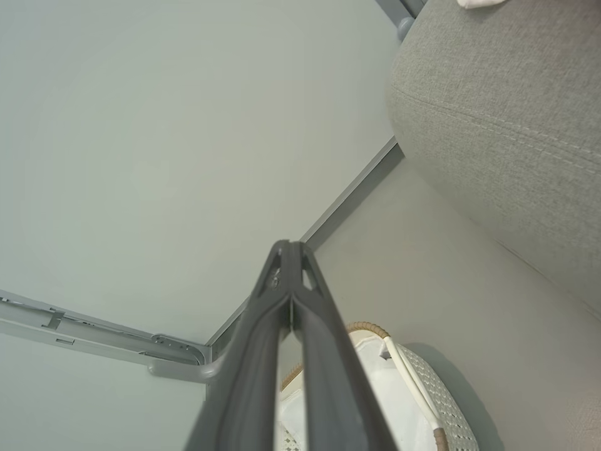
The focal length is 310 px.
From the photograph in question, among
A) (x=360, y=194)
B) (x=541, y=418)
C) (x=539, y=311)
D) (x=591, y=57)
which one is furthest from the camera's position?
(x=360, y=194)

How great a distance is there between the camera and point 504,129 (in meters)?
0.213

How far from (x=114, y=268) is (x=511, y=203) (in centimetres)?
76.5

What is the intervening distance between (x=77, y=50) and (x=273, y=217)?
47.6 centimetres

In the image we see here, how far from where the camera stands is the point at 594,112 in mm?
163

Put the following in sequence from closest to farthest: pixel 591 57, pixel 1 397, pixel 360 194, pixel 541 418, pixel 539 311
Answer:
pixel 591 57
pixel 541 418
pixel 539 311
pixel 1 397
pixel 360 194

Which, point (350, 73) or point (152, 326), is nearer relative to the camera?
point (350, 73)

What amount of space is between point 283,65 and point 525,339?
0.567 meters

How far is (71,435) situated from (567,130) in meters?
0.819

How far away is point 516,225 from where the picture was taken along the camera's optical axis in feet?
0.793

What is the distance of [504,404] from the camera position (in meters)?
0.404

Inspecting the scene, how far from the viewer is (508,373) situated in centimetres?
41.6

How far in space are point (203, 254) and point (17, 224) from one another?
0.383 metres

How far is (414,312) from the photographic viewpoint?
0.555m

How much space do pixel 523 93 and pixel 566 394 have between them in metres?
0.370

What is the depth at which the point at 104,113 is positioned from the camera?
51.6 centimetres

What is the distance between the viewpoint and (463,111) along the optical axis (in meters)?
0.245

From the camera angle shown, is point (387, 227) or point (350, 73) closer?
point (350, 73)

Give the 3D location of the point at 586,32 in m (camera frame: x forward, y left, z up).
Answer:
(0.170, -0.159, 0.107)

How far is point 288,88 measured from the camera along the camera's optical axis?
57.7 centimetres

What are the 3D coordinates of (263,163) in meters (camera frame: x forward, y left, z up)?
(0.646, 0.079, 0.132)

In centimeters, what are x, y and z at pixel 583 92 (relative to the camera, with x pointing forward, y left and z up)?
(16.8, -15.3, 7.2)

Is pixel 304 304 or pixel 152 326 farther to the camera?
pixel 152 326
